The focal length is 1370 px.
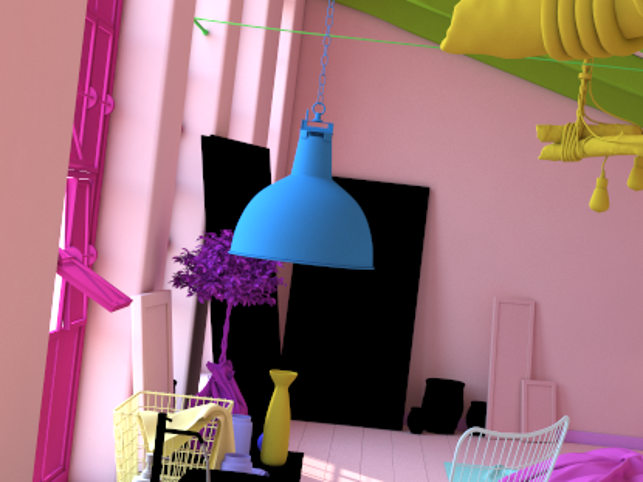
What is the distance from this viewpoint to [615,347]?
12.6 m

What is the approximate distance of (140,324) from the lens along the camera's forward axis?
212 inches

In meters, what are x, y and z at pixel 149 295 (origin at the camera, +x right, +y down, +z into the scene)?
(-0.66, 0.21, 5.48)

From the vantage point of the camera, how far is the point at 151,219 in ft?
18.1

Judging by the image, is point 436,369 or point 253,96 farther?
point 436,369

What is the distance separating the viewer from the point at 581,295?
12.6 m

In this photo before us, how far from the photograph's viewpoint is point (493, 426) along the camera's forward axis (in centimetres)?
1236

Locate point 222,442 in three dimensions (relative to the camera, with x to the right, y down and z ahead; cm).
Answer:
(-35, 72, 495)

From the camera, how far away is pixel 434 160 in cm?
1262

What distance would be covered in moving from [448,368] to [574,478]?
3.83 meters

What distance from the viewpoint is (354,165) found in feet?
41.5

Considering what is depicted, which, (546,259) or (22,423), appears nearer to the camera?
(22,423)

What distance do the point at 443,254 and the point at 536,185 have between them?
1077mm

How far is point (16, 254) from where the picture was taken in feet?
11.6

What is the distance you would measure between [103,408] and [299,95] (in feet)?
24.4

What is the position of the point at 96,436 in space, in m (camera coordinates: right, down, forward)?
(-0.87, 0.77, 5.54)

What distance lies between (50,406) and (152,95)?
4.16 ft

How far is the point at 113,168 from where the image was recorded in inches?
217

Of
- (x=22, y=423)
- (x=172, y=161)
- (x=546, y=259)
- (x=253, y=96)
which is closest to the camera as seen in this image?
(x=22, y=423)

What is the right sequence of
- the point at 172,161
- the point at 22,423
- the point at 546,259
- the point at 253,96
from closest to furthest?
the point at 22,423
the point at 172,161
the point at 253,96
the point at 546,259

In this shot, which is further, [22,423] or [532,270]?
[532,270]

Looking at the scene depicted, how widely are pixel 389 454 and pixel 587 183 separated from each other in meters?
3.35

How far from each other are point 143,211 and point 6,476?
6.37 feet
